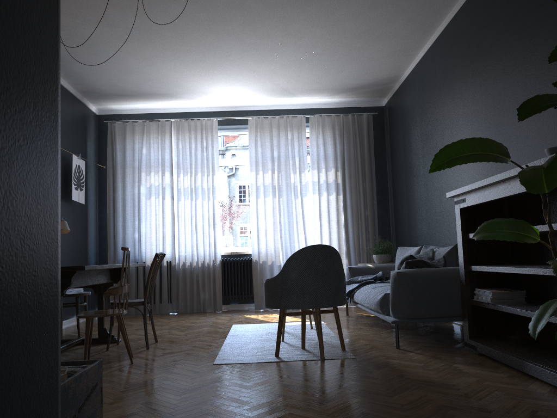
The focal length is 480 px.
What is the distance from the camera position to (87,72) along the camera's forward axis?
5.70 metres

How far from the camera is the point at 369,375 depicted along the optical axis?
290cm

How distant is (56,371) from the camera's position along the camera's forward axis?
144 centimetres

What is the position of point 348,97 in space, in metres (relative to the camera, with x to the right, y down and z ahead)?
(1.02, -1.73, 7.00)

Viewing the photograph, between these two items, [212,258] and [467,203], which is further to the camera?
[212,258]

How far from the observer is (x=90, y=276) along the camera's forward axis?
3.91 meters

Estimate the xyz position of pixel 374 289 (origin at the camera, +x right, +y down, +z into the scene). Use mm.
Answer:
(914, 690, 4589)

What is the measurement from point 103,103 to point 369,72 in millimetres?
3704

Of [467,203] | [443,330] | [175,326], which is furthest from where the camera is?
[175,326]

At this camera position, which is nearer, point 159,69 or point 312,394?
point 312,394

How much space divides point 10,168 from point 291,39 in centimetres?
430

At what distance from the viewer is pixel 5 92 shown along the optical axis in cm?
121

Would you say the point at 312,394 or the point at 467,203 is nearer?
the point at 312,394

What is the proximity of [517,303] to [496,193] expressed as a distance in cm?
74

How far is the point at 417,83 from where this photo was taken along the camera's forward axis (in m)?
5.71

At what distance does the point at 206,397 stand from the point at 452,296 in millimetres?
2025

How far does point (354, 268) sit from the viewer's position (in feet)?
18.8

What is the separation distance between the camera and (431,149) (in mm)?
5331

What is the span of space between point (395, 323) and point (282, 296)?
2.94ft

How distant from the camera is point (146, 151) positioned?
6960 millimetres

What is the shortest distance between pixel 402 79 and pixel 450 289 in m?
3.53

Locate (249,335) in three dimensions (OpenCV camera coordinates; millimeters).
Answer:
(-276, 1125, 4570)

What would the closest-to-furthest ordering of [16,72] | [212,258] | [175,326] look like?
[16,72] → [175,326] → [212,258]
